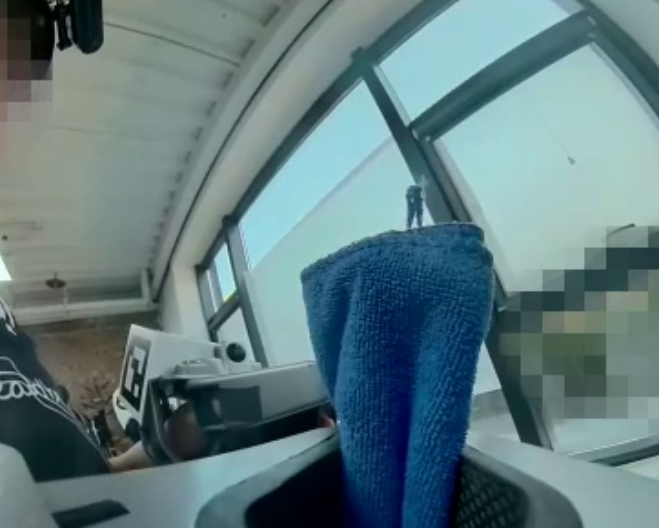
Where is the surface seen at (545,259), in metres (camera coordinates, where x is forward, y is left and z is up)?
(0.776, -0.749, 0.034)

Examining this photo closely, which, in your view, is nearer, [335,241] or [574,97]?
[574,97]

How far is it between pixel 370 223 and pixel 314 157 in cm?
69.0

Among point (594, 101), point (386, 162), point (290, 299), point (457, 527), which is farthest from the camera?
point (290, 299)

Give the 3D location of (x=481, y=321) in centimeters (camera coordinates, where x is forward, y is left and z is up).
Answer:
(6.5, -4.1, -1.5)

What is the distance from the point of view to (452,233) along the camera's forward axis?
0.076 meters

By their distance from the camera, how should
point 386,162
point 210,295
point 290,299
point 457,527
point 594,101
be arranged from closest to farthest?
1. point 457,527
2. point 594,101
3. point 386,162
4. point 290,299
5. point 210,295

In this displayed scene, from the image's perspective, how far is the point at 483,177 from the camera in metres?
0.951

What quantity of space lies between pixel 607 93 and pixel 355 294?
1.231 meters

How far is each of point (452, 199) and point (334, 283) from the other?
1.071 metres

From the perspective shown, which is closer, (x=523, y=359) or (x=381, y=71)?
(x=523, y=359)

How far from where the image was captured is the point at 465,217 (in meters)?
0.981

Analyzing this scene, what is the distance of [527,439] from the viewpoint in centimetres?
77.1

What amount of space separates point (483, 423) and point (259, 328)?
1.825 meters

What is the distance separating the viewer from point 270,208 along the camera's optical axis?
2161 mm

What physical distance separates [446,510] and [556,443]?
4.105 ft

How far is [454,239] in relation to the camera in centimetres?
7.5

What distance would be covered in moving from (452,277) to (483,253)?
0.013 m

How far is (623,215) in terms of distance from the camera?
1.881 ft

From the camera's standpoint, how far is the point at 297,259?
1850 mm

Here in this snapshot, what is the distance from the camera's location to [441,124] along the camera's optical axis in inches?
41.92

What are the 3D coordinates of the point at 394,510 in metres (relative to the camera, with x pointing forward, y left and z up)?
(0.062, -0.016, -0.074)

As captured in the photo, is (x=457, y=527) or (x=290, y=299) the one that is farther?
(x=290, y=299)
